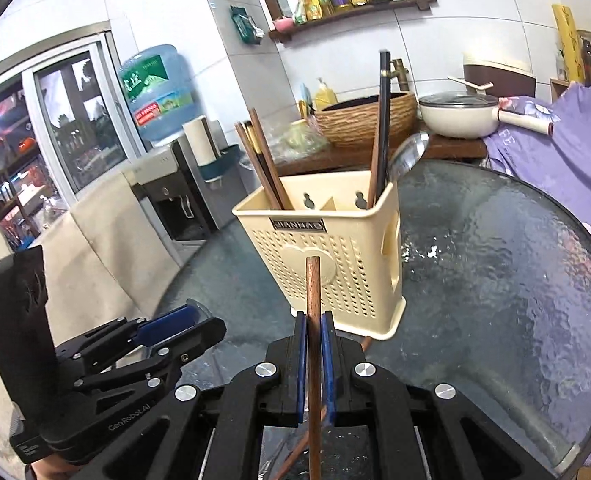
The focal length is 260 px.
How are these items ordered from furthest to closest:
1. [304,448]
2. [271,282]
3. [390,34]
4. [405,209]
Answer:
[390,34] > [405,209] > [271,282] > [304,448]

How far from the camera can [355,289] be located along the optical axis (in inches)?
8.73

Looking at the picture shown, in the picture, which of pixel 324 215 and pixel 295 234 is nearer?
pixel 324 215

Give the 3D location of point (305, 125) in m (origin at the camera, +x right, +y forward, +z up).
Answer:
(0.036, 0.991, 0.465)

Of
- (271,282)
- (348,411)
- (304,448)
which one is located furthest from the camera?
(271,282)

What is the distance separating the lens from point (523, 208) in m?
0.322

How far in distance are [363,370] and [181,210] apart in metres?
1.145

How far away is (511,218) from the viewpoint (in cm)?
31.6

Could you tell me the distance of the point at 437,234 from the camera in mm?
355

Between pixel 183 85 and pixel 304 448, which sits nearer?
pixel 304 448

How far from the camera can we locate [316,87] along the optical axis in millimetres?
1115

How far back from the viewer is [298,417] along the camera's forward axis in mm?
61

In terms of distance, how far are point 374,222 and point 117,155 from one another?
1.229 metres

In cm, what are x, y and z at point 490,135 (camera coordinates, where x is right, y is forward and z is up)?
(58.6, 58.6, 33.0)

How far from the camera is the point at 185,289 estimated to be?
1.508ft

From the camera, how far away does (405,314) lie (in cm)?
26.4

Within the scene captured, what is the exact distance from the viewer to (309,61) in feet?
3.403

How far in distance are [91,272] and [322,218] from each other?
1.049m

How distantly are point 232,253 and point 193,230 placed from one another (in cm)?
67.3

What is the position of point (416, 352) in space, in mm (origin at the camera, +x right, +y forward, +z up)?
(119, 222, -111)

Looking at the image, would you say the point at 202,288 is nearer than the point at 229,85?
Yes

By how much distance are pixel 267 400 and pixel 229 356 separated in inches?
10.38

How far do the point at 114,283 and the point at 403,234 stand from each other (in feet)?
3.539
